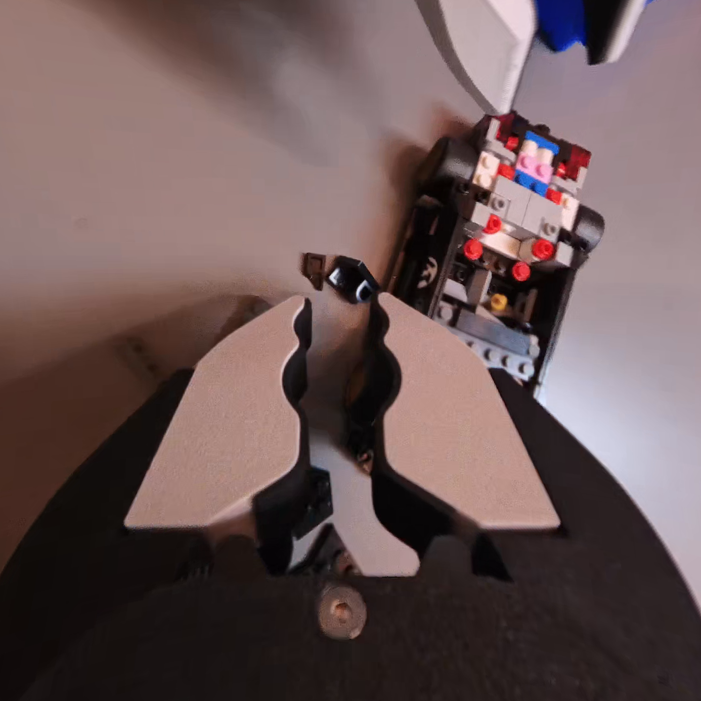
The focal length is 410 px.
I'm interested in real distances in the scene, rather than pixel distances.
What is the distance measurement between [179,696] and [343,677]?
17mm

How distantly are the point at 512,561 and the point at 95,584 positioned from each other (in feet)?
0.19

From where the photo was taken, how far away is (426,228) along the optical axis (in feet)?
0.55

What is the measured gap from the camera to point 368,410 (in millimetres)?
158

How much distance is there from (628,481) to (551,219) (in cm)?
13.7

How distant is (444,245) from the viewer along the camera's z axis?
150mm

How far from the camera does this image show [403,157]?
174 millimetres

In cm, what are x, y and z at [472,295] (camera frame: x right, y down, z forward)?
(5.1, -2.4, 16.8)

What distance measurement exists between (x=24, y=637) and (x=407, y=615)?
48 mm

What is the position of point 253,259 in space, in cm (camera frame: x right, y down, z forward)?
(-3.8, -3.7, 15.9)

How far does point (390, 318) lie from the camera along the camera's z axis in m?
0.11

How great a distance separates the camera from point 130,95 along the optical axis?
0.15 meters

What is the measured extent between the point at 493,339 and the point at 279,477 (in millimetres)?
110

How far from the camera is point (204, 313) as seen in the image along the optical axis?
0.508 ft

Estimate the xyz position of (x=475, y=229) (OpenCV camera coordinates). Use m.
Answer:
(0.049, -0.048, 0.157)

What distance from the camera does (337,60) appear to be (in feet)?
0.54

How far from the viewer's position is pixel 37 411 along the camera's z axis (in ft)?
0.46
